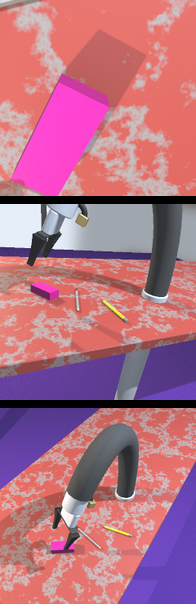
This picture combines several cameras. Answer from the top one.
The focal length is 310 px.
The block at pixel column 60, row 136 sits 21.1 centimetres from the camera.
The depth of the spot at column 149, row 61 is 22.1 centimetres.
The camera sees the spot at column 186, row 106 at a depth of 23.3 centimetres.
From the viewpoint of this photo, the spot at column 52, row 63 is 21.9 centimetres away.
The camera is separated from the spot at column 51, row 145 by 21.3 centimetres.
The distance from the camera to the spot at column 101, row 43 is 21.6 centimetres.
